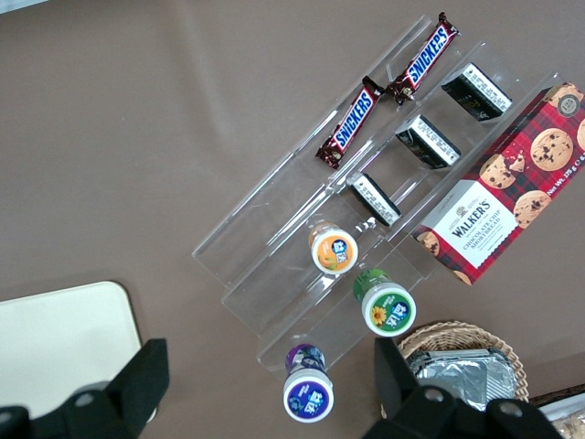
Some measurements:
farther one between the surface at 285,239 and the surface at 438,135 = surface at 285,239
the surface at 126,195 distance to camera (m) = 0.571
the surface at 126,195–the surface at 228,142 distance (m) = 0.180
line length the surface at 285,239 to the surface at 407,370 (m) = 0.468
camera depth of the surface at 228,142 (m) = 0.571
far object the surface at 407,370 vs the surface at 425,376 = surface at 425,376
the surface at 295,28 observed depth (m) = 0.557
